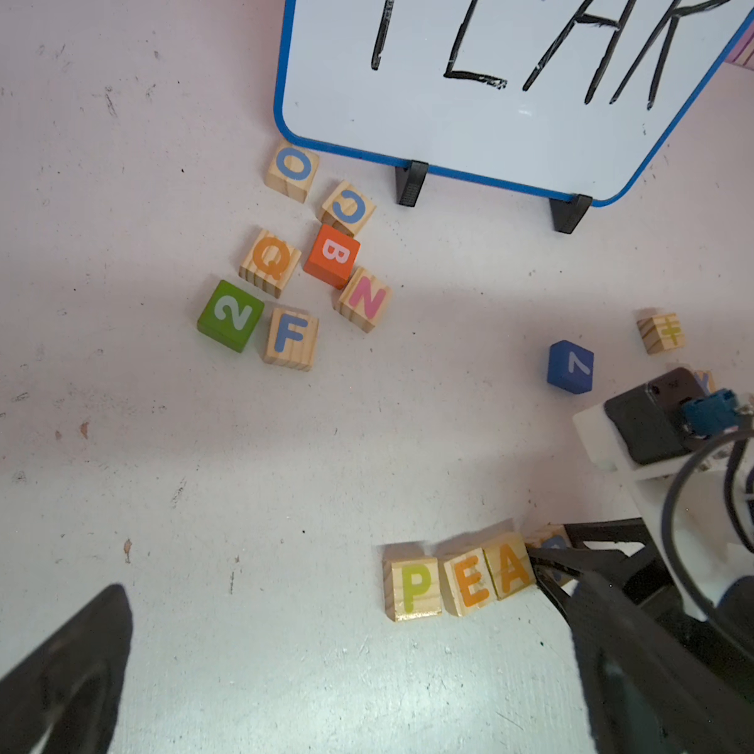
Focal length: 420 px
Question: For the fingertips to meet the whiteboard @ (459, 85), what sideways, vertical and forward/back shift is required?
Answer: Right 0.083 m, up 0.120 m, forward 0.268 m.

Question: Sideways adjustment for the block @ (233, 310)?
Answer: Left 0.060 m.

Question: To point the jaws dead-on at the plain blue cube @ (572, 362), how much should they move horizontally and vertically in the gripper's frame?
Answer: Right 0.180 m, down 0.051 m.

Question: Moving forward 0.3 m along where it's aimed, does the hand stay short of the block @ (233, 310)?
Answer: No.

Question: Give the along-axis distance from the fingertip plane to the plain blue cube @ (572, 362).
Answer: Approx. 0.225 m.

